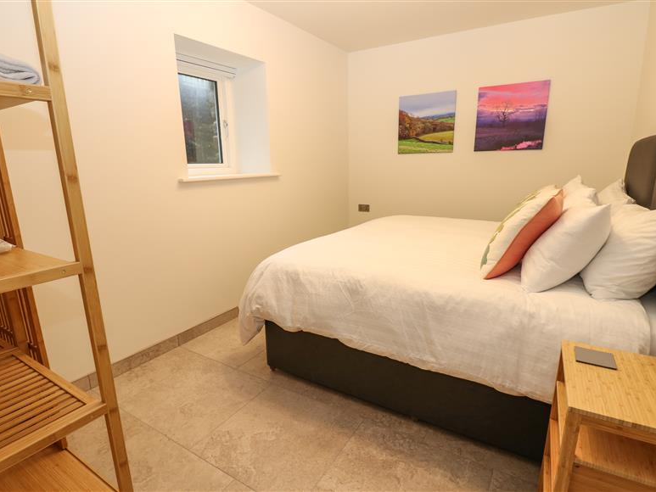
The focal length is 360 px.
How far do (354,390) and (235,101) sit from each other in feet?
7.99

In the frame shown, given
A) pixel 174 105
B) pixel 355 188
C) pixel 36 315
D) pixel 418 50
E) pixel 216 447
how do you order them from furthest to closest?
pixel 355 188, pixel 418 50, pixel 174 105, pixel 216 447, pixel 36 315

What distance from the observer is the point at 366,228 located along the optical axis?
8.47 feet

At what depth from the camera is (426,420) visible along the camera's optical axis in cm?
158

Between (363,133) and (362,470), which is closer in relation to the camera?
(362,470)

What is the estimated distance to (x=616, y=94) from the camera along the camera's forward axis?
2.81m

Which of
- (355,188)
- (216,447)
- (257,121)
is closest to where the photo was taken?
(216,447)

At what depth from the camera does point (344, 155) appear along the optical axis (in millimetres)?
3971

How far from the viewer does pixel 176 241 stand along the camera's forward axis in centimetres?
228

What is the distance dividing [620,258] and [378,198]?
2.81 meters

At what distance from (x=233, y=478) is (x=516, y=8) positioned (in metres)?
3.54

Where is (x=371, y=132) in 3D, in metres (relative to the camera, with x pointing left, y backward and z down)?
(-0.46, -3.85, -1.22)

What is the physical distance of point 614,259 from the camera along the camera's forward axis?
4.03ft

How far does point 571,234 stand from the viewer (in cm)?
126

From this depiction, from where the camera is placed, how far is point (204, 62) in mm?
2650

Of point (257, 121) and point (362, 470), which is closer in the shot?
point (362, 470)

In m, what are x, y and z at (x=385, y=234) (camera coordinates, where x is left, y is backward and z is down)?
(-0.38, -2.38, -0.08)

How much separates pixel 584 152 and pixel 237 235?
114 inches

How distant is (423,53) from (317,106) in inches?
44.4

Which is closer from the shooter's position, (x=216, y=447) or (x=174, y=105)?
(x=216, y=447)

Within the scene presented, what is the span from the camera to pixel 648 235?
1165mm

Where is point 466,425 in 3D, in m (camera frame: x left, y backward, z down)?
(-0.57, -1.48, 0.74)

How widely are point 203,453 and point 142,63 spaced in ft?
6.59
